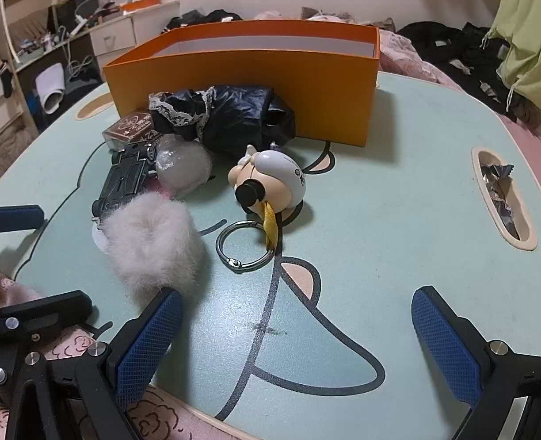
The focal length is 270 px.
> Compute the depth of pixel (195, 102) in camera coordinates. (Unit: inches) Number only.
5.9
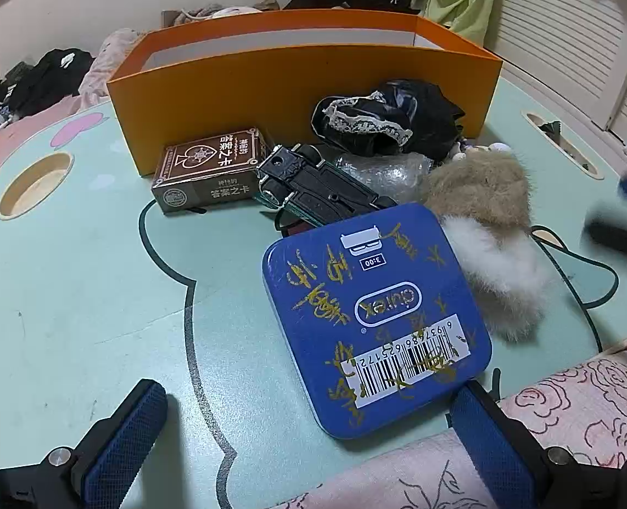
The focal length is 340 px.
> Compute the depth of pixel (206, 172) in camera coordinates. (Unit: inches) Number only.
6.2
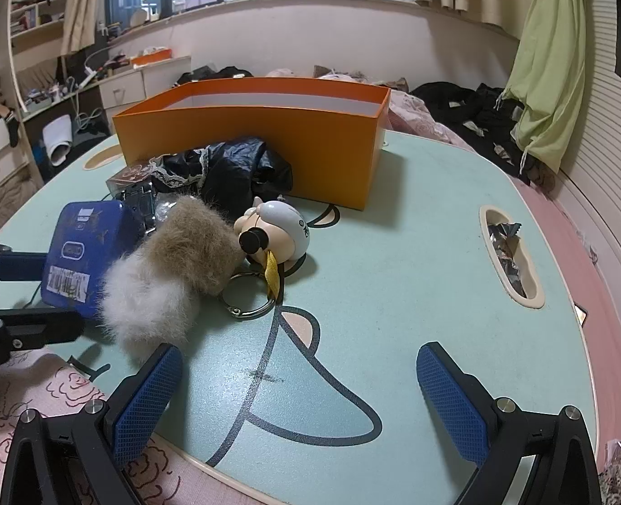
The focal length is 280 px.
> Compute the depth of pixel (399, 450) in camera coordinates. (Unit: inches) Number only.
3.4
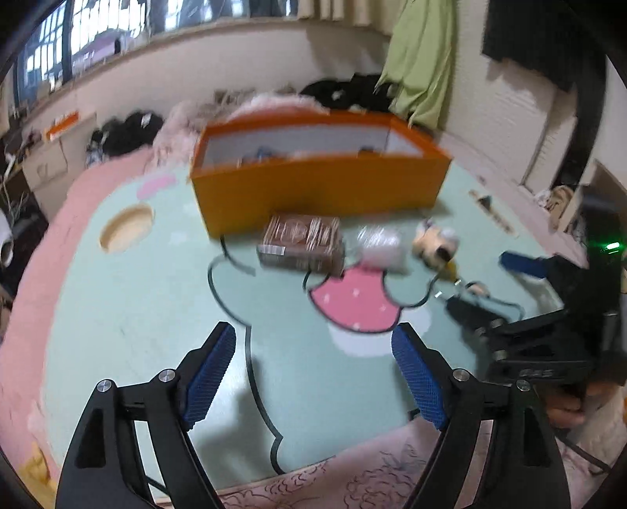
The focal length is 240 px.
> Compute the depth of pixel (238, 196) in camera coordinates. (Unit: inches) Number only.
6.7
